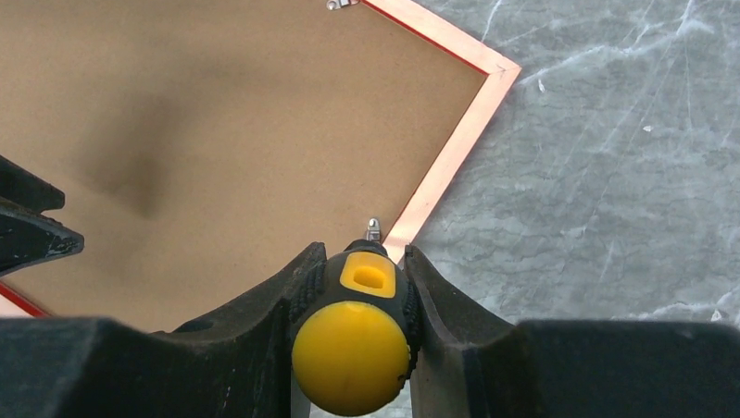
Would you say the spot at pixel [81, 158] is behind the yellow-and-black handle near [352, 352], depth-wise, from the camera's view?
[A] Yes
[B] No
A
How far back from the lens is the spot at pixel [611, 93]?
[A] 10.5 inches
[B] 2.5 inches
[C] 5.1 inches
A
Quick one: the spot at pixel [247, 255] nearer the lens than the spot at pixel [339, 325]?
[A] Yes
[B] No
B
